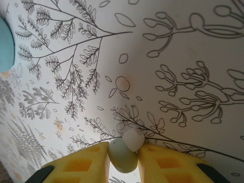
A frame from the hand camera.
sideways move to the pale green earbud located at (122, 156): Left by 2 mm.
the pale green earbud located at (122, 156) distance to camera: 83 mm.
